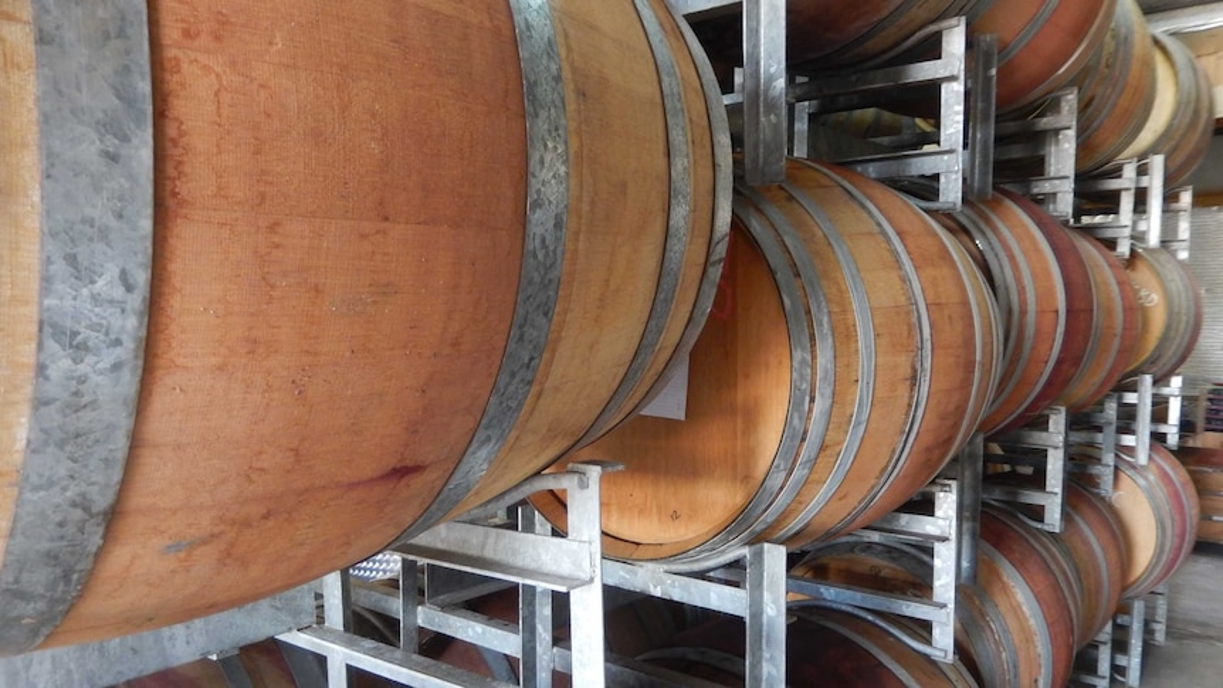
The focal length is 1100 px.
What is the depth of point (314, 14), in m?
1.071
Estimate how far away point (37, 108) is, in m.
0.959
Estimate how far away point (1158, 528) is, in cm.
391.3
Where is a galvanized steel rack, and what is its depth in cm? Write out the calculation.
Location: (1044, 149)
Opposite edges: (1044, 209), (1050, 95)
Apparent size = √((1050 − 1044)² + (209 − 95)²) = 114 px
Physical size ≈ 34.4 cm
Depth = focal length × physical size ÷ apparent size = 1100 × 34.4 ÷ 114 = 331.9 cm
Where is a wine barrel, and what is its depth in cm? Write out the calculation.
Location: (806, 378)
Opposite edges: (649, 556), (938, 229)
Apparent size = √((938 − 649)² + (556 − 229)²) = 436 px
Physical size ≈ 70.7 cm
Depth = focal length × physical size ÷ apparent size = 1100 × 70.7 ÷ 436 = 178.4 cm
